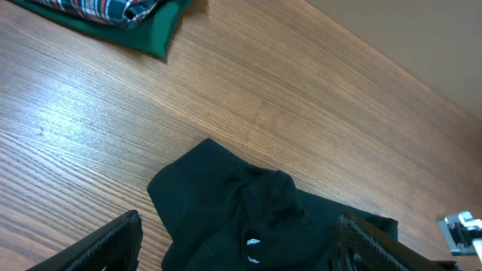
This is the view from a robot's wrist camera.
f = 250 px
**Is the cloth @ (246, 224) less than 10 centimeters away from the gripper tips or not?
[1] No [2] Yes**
[1]

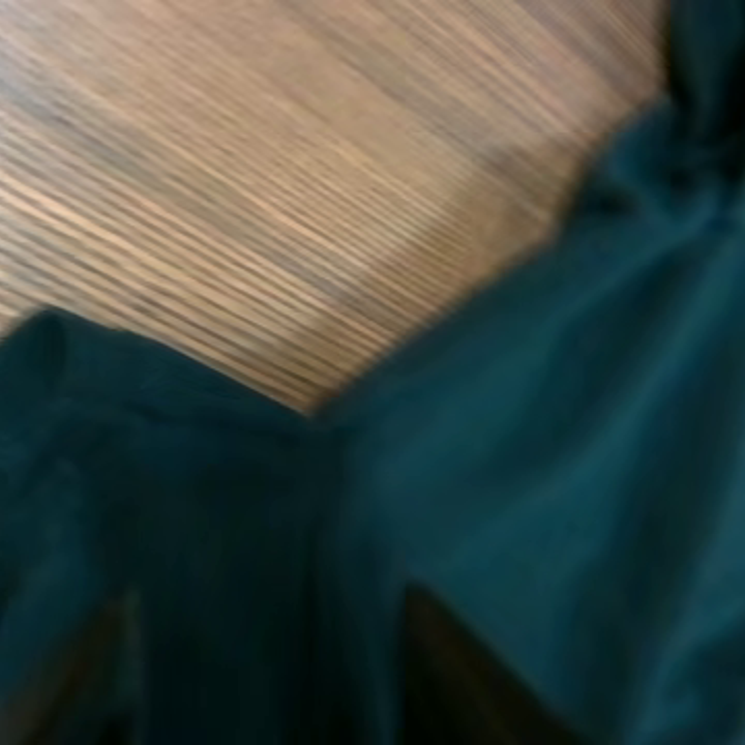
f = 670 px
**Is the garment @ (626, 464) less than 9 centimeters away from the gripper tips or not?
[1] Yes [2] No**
[2]

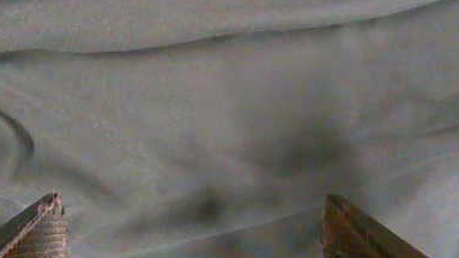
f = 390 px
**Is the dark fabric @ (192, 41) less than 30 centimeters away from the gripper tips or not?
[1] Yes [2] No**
[1]

